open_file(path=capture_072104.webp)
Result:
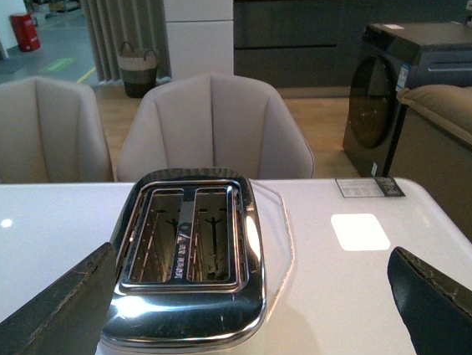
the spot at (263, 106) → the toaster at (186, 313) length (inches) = 28.0
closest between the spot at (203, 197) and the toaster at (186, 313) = toaster at (186, 313)
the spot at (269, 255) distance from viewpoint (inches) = 22.5
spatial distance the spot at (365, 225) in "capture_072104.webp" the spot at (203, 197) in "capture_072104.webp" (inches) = 14.9
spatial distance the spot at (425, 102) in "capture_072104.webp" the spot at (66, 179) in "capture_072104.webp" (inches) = 57.0
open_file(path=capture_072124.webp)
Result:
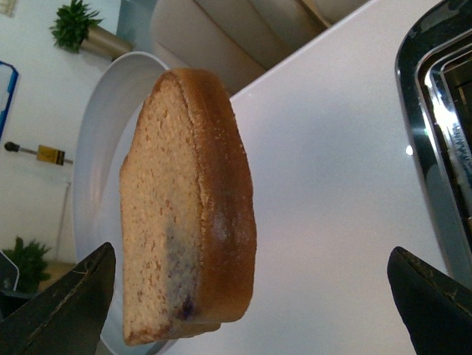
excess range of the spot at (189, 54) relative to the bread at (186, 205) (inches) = 31.4
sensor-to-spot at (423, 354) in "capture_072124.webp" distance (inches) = 3.4
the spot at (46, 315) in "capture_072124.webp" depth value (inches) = 2.7
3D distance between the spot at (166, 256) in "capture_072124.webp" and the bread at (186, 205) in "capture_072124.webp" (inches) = 1.1
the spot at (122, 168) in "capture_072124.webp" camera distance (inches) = 8.3
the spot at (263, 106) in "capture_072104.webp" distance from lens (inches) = 35.3
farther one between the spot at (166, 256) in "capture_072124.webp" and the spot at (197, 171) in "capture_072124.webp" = spot at (166, 256) in "capture_072124.webp"
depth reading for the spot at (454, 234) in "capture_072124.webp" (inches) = 8.0
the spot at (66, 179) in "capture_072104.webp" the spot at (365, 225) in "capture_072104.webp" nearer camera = spot at (365, 225) in "capture_072104.webp"
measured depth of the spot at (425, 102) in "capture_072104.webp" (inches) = 57.5
